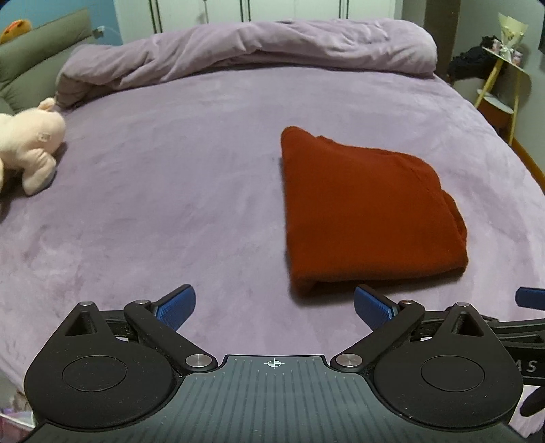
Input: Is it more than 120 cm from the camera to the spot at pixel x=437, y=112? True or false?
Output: false
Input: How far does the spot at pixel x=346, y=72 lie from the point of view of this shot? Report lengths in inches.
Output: about 28.5 in
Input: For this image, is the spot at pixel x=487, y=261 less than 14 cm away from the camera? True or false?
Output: false
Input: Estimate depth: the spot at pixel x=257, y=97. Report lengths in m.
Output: about 0.592 m
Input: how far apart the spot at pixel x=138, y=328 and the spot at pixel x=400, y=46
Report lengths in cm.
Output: about 105.3 cm
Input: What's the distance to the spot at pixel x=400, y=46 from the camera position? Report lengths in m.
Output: about 0.679 m
